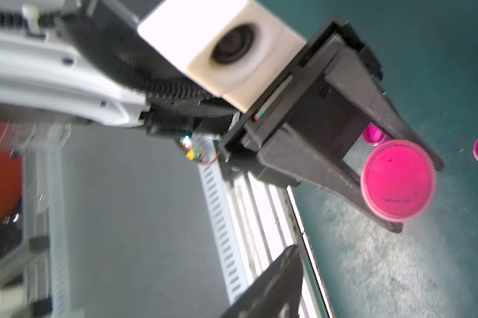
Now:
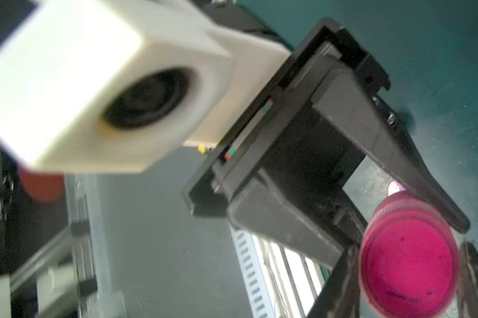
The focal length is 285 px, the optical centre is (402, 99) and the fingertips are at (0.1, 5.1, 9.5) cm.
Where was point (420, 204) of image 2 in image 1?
[406, 141]
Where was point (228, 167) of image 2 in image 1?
[257, 124]
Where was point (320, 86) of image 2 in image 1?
[332, 62]
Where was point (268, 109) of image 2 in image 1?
[289, 81]
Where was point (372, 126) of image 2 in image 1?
[371, 91]
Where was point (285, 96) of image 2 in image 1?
[303, 72]
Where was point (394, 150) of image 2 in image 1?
[387, 108]
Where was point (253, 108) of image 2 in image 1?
[277, 82]
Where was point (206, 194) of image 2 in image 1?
[237, 148]
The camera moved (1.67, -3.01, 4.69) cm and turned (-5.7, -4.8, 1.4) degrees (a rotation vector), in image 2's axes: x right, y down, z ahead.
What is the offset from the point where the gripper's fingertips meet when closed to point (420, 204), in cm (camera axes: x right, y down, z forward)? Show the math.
In image 1: (406, 141)
Lens distortion: small
With the camera's turn undone = (406, 141) rotated by (5.7, 4.8, -1.4) degrees = (431, 112)
Parallax in y = 112 - 204 = -92 px
Pixels from centre = 112 - 99 = 13 px
Depth = (focal length · move down - pixels from centre · move ahead) / parallax = (285 · (-3.01) - 13 · 4.69) / (-92) = (-857.85 - 60.97) / (-92) = -918.82 / (-92) = 10.0 cm
Right of the camera ≈ 0.6 cm
Down from the camera ≈ 3.5 cm
Offset = (right, down, depth) - fingertips = (0.6, 3.5, 10.0) - (0.1, 5.1, 9.5) = (0.5, -1.6, 0.5) cm
Is that point where the fingertips would close? maybe
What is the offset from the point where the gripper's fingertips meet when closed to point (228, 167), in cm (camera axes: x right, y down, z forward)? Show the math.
In image 1: (257, 124)
Lens distortion: small
With the camera's turn undone = (257, 124) rotated by (5.7, 4.8, -1.4) degrees = (287, 98)
Parallax in y = 98 - 167 = -69 px
Pixels from centre = 98 - 99 = -1 px
Depth = (focal length · move down - pixels from centre · move ahead) / parallax = (285 · (-3.01) - (-1) · 4.69) / (-69) = (-857.85 - (-4.69)) / (-69) = -853.16 / (-69) = 12.4 cm
Right of the camera ≈ -7.6 cm
Down from the camera ≈ 2.8 cm
Offset = (right, down, depth) - fingertips = (-7.6, 2.8, 12.4) - (0.1, 5.1, 9.5) = (-7.7, -2.3, 2.9) cm
Is that point where the fingertips would close? no
